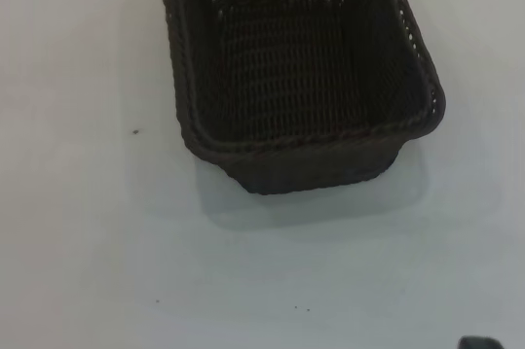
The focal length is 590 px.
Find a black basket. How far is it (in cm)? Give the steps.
Position in the image: (303, 156)
Edge pixels: (175, 95), (444, 95)
Size in pixels = 444 - 175 = 269 px
Physical size ≈ 19.7 cm
Distance from the camera = focal length * physical size / size in pixels = 590 * 19.7 / 269 = 43.2 cm
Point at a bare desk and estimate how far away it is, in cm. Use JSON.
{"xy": [293, 335], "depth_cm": 45.5}
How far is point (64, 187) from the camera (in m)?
0.517
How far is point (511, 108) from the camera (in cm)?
57.6
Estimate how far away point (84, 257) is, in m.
0.485
